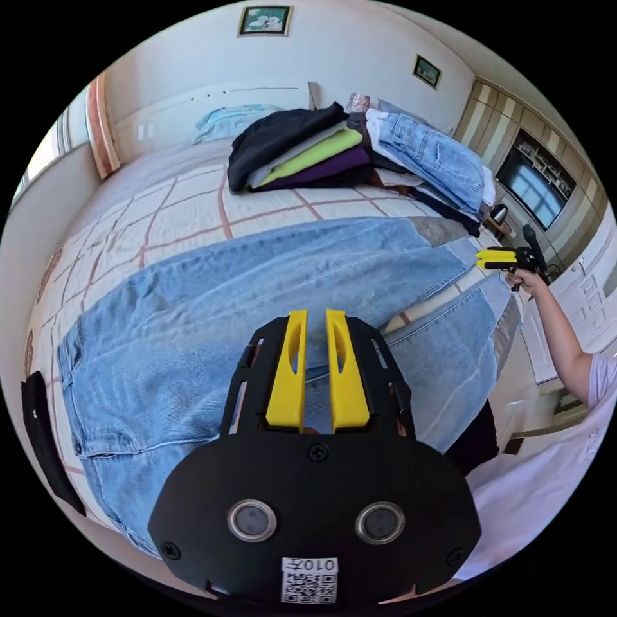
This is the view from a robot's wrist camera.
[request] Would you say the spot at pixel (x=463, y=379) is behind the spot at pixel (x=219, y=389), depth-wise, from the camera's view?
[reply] Yep.
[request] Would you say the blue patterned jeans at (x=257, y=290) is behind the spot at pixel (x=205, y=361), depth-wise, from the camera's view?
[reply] Yep.
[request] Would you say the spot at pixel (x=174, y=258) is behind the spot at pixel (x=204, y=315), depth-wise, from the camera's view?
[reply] Yep.
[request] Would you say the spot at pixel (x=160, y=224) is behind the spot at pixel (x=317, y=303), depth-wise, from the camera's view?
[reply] Yep.
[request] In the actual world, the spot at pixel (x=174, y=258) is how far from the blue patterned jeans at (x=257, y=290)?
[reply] 0.173 m.
